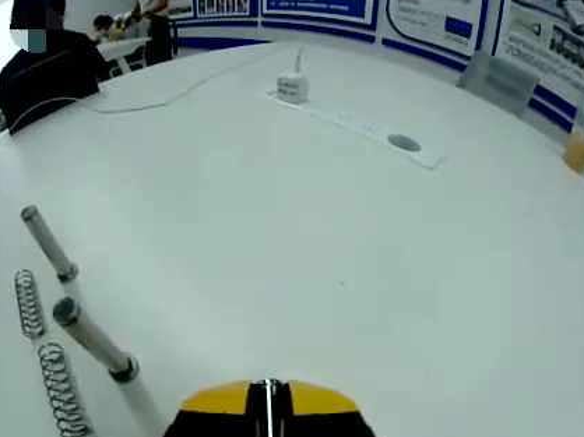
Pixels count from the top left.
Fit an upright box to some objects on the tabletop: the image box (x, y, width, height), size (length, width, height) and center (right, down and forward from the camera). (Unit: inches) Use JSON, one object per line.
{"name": "metal cylindrical pin", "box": [53, 297, 85, 86], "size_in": [0.6, 0.4, 2.3], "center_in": [-3.1, 2.1, 3.7]}

